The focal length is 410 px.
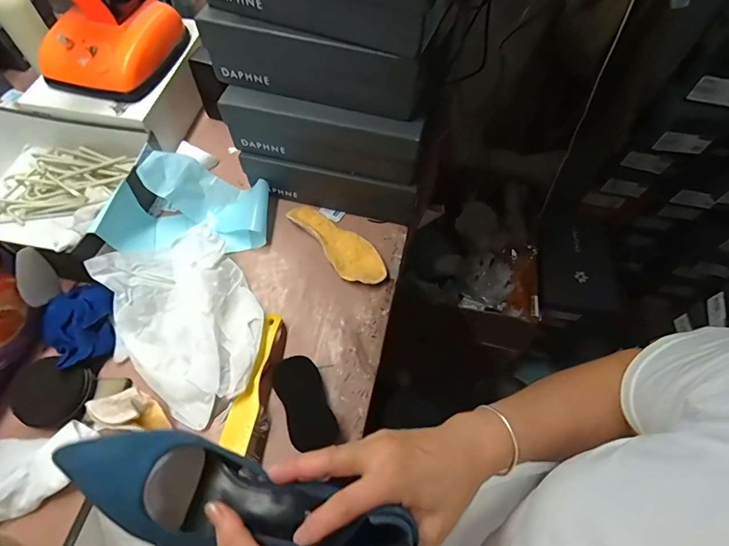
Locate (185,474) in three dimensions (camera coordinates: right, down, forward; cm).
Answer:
(-14.0, 15.8, 31.8)

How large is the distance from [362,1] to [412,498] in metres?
0.476

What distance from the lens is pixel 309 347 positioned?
23.65 inches

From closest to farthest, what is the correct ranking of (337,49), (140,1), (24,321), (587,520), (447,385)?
(587,520), (337,49), (24,321), (140,1), (447,385)

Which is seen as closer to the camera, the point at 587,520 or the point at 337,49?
the point at 587,520

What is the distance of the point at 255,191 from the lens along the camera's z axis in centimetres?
70.8

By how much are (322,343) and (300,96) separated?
361 mm

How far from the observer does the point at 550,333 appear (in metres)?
1.149

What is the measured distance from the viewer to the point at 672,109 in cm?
83.6

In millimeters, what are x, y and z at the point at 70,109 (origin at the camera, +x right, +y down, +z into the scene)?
(-500, -279, 691)

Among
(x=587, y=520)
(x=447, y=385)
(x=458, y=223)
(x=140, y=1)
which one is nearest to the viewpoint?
(x=587, y=520)

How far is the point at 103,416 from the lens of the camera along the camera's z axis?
49.7 centimetres

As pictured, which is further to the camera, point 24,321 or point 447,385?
point 447,385

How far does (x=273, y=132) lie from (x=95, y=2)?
34.4 centimetres

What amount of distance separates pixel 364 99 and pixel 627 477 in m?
0.506

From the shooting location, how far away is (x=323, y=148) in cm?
62.1

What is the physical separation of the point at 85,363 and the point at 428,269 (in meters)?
0.767

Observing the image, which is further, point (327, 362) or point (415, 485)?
point (327, 362)

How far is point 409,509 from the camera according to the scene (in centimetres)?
28.4

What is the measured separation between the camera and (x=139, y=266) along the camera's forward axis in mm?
608

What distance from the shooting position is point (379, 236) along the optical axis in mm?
701

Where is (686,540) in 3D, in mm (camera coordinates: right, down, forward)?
(161, 134, 203)

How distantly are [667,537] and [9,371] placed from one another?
0.738 meters
